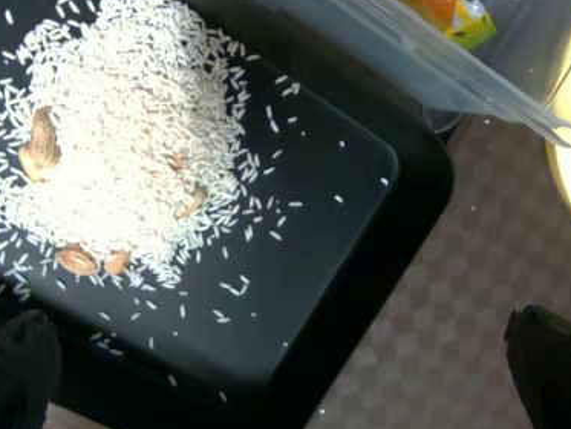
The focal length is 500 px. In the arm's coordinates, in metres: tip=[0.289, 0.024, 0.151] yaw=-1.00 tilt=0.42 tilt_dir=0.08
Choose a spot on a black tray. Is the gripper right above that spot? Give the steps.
Black tray: pixel (267, 357)
Going straight down, the gripper lands at: (212, 200)
Error right in the image ~ 0.029 m
Error up in the image ~ -0.086 m
Image right, in the arm's axes = (cos(yaw), sin(yaw)) = (cos(-1.00), sin(-1.00)) = (0.540, -0.841)
Image up, in the arm's axes = (-sin(yaw), cos(yaw)) = (0.841, 0.540)
Move = error right * image right + error up * image up = 0.029 * (0.540, -0.841) + (-0.086) * (0.841, 0.540) = (-0.057, -0.071) m
Target = tip + move = (0.289, 0.024) + (-0.057, -0.071) = (0.232, -0.047) m
Distance to move = sqrt((-0.057)**2 + (-0.071)**2) = 0.091 m
Lined up (within 0.02 m)? 0.091 >= 0.02, so no
